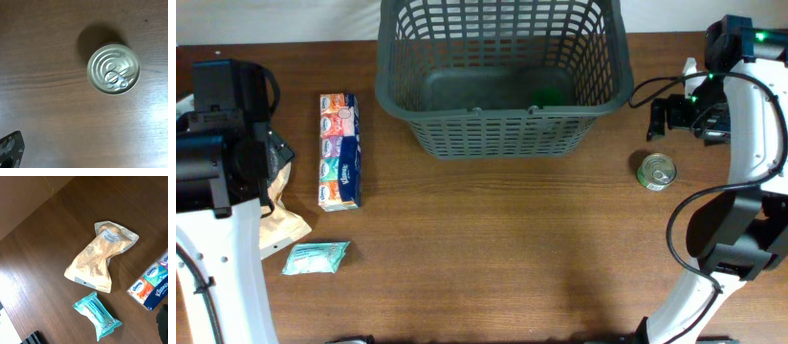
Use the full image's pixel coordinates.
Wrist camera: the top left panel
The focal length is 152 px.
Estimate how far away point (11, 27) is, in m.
0.221
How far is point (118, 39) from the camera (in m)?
0.229
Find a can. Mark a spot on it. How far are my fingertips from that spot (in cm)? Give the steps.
Where the fingertips would meet: pixel (103, 139), depth ≈ 9.5 cm
Can: pixel (114, 69), depth ≈ 21.5 cm
Forward = object depth - fingertip depth = 21.5 - 9.5 = 12.0 cm
Right of the fingertips ≈ 1.5 cm
Down from the fingertips ≈ -5.4 cm
Total distance = sqrt(forward^2 + right^2 + down^2) = sqrt(12.0^2 + 1.5^2 + (-5.4)^2) = 13.2 cm
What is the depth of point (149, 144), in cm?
32.3
